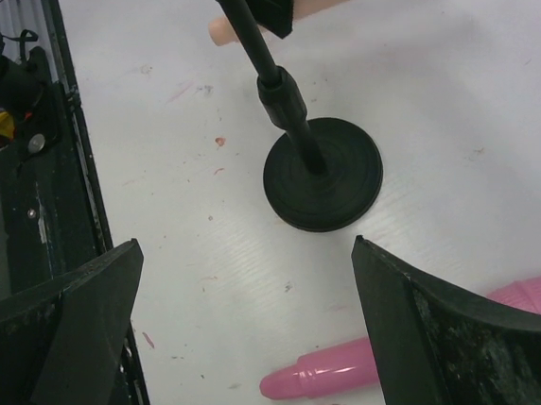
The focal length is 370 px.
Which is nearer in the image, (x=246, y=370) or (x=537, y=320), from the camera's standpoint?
(x=537, y=320)

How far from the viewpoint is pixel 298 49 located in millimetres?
407

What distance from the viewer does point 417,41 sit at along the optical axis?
363 millimetres

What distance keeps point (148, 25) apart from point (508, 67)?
437 mm

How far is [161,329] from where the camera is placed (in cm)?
35.4

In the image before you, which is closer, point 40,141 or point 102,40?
point 40,141

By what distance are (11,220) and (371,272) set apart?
50.3 cm

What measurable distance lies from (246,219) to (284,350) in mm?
124

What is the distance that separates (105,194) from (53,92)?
21.0 centimetres

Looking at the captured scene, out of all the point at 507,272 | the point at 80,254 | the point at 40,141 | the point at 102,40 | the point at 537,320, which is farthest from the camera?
the point at 102,40

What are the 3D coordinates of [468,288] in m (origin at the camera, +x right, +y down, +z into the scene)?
(0.150, 0.065, 0.283)

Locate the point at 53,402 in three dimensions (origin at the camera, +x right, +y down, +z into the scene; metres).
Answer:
(-0.051, 0.047, 0.085)

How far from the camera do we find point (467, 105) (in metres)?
0.327

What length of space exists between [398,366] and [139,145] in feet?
1.323

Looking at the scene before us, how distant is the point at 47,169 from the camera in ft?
1.569

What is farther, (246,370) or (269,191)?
(269,191)

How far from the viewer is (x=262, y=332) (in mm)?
322

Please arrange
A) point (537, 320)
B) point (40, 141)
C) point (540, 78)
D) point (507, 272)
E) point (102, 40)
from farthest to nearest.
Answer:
point (102, 40) → point (40, 141) → point (540, 78) → point (507, 272) → point (537, 320)

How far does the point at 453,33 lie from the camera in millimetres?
353

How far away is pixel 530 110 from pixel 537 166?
50 mm

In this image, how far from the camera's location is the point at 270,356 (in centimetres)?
31.4

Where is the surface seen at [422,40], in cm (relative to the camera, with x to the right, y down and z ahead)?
(14.8, -15.9, 36.2)

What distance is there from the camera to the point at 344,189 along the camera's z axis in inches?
12.93
